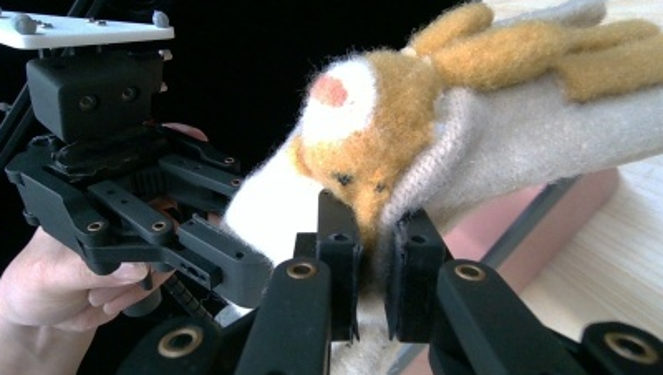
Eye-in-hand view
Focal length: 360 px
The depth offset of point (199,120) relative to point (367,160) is 0.740 m.
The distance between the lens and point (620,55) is 0.095 m.
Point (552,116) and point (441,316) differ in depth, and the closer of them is point (441,316).
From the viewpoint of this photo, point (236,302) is 0.137 m away.
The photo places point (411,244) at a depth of 0.076 m.
